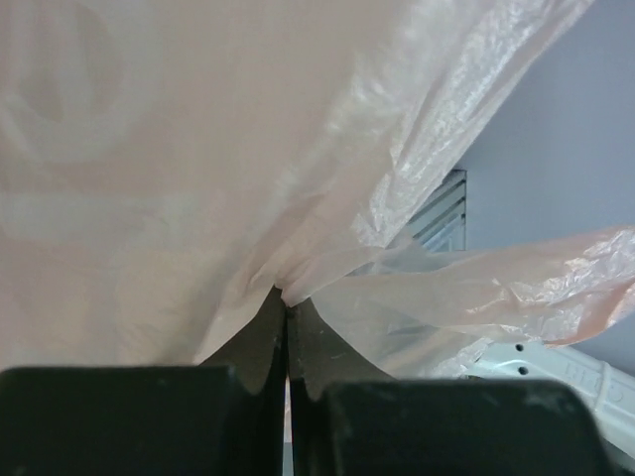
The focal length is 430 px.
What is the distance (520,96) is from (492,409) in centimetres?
63.9

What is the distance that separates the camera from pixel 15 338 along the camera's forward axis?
19.3 cm

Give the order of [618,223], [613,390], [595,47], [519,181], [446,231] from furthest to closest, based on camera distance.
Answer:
1. [446,231]
2. [519,181]
3. [618,223]
4. [595,47]
5. [613,390]

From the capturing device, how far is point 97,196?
0.622 feet

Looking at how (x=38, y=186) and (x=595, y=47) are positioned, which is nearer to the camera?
(x=38, y=186)

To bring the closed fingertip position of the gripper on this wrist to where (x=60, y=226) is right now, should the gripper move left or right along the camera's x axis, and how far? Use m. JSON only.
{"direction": "left", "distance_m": 0.109}

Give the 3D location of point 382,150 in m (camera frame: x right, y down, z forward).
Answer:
(0.023, -0.031, 0.155)

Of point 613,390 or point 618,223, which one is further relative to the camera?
point 618,223

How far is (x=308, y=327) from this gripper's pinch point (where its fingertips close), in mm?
48

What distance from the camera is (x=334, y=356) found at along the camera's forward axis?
8.5cm

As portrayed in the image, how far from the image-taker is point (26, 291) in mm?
192

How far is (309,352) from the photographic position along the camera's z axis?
8.6 centimetres

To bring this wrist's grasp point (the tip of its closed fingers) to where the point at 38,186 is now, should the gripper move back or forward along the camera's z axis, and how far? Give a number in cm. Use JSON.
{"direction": "forward", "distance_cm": 4.0}

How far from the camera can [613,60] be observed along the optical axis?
0.505m

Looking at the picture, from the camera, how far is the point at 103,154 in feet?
0.618

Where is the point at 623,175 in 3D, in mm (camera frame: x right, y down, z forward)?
(376, -78, 549)

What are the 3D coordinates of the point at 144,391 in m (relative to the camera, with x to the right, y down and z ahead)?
(-0.013, 0.012, 0.032)

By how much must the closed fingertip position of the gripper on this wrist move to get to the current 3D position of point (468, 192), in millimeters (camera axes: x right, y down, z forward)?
(249, -91, 549)

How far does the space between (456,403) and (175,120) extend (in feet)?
0.593

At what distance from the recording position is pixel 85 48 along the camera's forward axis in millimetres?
185

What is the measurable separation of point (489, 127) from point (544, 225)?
163mm

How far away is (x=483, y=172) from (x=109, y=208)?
0.595 metres

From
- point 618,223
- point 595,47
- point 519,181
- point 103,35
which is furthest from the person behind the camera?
point 519,181

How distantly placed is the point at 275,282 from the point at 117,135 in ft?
0.359

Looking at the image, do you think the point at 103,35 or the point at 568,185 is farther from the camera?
the point at 568,185

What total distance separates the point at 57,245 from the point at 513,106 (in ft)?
1.928

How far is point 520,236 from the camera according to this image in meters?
0.672
